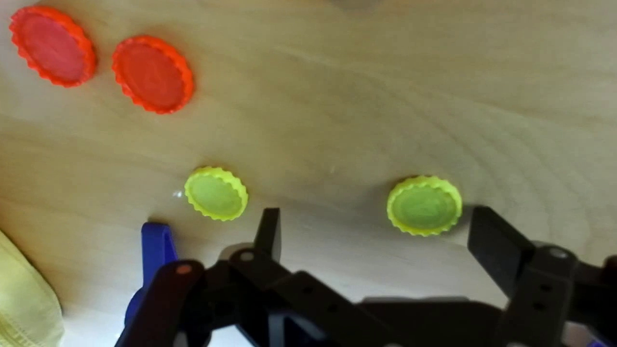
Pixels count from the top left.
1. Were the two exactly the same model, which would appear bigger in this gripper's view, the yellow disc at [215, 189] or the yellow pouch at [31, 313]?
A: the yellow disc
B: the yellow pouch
A
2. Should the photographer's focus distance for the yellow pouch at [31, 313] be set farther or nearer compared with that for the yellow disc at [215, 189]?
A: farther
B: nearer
A
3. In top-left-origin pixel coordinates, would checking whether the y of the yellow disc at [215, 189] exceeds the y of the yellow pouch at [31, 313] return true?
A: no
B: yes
A
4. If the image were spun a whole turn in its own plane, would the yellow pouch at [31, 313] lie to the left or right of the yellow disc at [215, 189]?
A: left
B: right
A
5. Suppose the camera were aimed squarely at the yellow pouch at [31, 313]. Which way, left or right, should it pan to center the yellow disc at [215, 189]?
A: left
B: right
B
